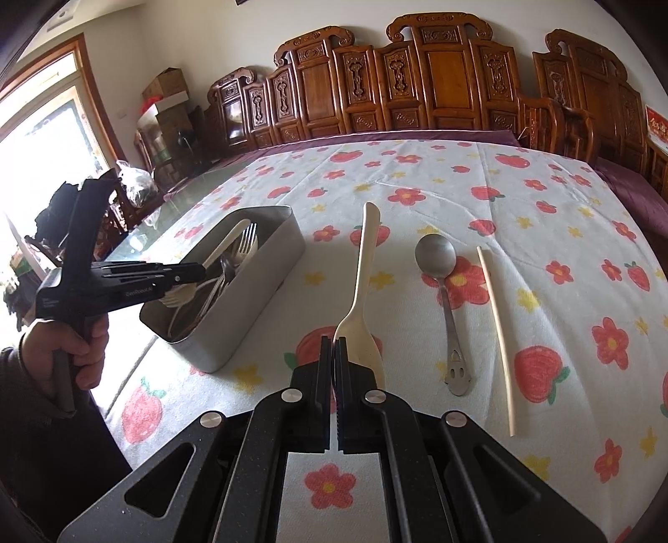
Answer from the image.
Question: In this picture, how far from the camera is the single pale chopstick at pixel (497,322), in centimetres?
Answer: The single pale chopstick at pixel (497,322) sits about 17.8 cm away.

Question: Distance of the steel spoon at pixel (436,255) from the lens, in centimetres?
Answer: It's 23.7 cm away.

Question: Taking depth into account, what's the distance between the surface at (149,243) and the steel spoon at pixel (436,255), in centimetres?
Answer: I'd say 66.1 cm.

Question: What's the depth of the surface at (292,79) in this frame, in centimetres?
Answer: It's roughly 114.2 cm from the lens.

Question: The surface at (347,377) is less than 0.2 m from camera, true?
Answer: yes

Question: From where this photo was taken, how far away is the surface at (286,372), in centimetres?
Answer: Roughly 20.3 cm from the viewpoint.

